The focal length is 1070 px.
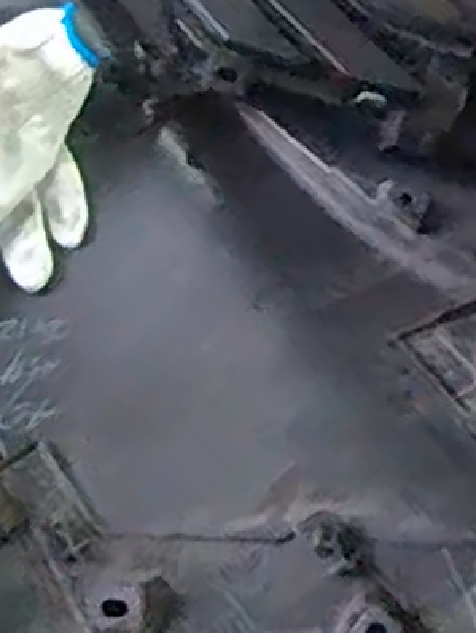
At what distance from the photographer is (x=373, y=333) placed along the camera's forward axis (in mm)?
541

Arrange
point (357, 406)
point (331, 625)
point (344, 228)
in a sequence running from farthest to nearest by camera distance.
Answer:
point (344, 228) → point (357, 406) → point (331, 625)

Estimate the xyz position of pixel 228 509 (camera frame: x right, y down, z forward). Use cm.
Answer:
(-0.4, 8.9, 50.1)

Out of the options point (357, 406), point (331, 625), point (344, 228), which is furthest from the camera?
point (344, 228)

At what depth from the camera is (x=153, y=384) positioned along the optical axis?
55.3 cm

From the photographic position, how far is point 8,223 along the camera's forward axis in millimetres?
593

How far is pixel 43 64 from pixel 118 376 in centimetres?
17.6

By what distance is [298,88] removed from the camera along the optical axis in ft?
1.947

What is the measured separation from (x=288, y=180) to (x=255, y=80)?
0.061m

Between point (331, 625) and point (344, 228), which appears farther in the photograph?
point (344, 228)

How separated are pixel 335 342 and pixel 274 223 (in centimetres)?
8.1

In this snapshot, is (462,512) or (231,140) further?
(231,140)

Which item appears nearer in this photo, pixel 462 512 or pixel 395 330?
pixel 462 512

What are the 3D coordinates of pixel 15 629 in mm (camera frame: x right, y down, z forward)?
(-101, 141, 492)

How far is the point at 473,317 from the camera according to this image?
0.555 metres

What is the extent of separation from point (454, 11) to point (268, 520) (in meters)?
0.311

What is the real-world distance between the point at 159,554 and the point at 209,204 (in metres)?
0.193

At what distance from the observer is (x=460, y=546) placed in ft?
1.498

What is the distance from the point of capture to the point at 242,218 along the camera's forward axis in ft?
1.905

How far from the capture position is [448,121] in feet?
1.916

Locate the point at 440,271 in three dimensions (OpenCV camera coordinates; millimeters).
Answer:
(106, -24, 565)

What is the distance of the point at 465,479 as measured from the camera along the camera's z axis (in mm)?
476

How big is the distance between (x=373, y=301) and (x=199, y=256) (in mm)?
96
